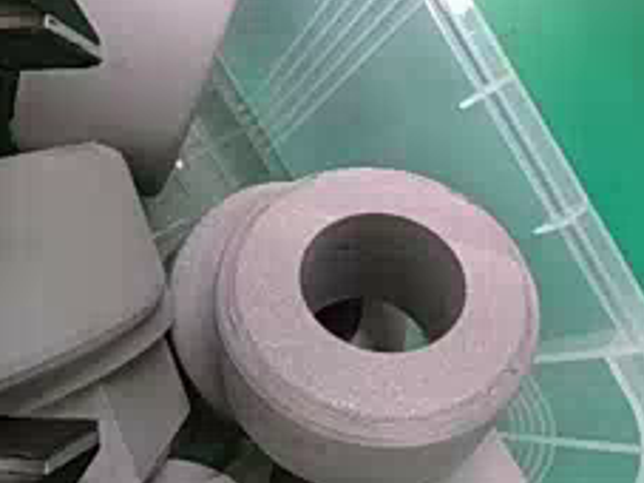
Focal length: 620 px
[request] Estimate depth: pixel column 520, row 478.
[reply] approx. 21.6cm
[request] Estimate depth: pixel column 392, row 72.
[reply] approx. 21.3cm
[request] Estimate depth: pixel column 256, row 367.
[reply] approx. 16.3cm
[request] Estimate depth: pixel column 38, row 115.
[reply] approx. 18.2cm
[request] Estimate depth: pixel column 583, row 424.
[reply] approx. 21.9cm
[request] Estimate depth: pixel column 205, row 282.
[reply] approx. 21.0cm
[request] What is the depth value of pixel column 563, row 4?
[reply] approx. 44.7cm
